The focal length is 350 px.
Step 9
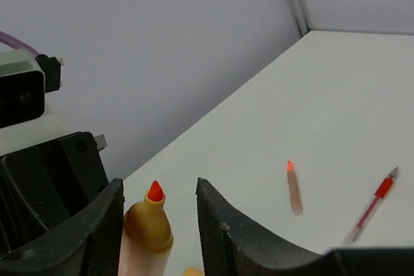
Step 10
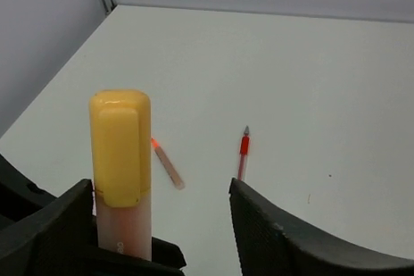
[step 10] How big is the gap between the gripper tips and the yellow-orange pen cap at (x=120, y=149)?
2.9 centimeters
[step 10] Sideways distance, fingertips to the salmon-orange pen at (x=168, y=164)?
0.9 centimeters to the right
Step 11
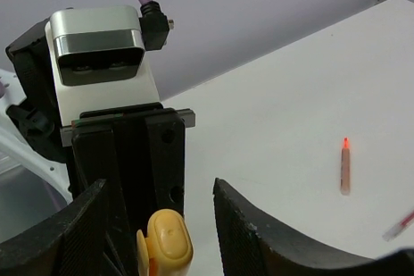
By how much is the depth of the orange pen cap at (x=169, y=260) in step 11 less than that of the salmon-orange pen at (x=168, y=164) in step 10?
39.0 centimeters
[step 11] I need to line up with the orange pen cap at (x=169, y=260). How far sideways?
0.4 centimeters to the right
